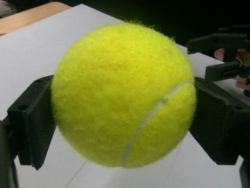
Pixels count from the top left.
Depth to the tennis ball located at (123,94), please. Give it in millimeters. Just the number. 58
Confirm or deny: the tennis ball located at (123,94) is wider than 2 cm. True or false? True.
